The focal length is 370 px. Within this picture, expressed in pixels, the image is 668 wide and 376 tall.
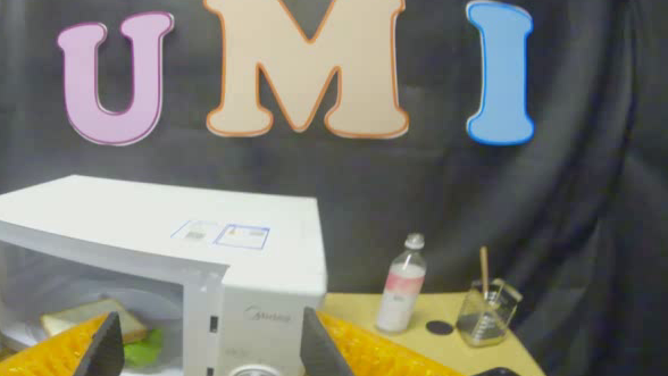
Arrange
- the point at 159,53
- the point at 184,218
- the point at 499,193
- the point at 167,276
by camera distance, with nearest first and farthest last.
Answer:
1. the point at 167,276
2. the point at 184,218
3. the point at 159,53
4. the point at 499,193

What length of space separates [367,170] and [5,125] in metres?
0.871

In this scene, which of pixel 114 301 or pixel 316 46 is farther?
pixel 316 46

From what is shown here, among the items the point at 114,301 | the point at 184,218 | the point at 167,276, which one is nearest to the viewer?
the point at 167,276

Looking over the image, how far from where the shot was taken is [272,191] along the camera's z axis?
2.232 feet

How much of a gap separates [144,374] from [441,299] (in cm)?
59.3

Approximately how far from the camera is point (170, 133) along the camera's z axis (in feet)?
2.125

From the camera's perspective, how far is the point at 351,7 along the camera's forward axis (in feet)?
2.016

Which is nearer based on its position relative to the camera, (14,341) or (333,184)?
(14,341)

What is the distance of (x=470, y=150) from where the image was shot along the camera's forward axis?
68.0 centimetres

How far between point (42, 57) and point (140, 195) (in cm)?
54.8

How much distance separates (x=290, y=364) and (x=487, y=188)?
567 mm

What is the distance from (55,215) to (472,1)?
81.3cm

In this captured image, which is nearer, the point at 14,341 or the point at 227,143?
the point at 14,341

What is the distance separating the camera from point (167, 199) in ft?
1.468

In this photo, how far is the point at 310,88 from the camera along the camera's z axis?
64.3 cm

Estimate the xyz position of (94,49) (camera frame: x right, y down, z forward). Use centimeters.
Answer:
(-48.1, -33.6, 59.1)

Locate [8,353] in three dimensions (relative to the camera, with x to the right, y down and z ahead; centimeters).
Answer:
(-40.5, 28.0, 29.9)

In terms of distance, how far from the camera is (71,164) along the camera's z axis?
64.8 cm

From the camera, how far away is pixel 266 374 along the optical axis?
0.897 feet

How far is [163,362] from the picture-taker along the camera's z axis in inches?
14.26

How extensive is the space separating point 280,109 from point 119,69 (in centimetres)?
34.8

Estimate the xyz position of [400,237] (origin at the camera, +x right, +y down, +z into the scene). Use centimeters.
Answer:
(13.5, 11.0, 71.0)
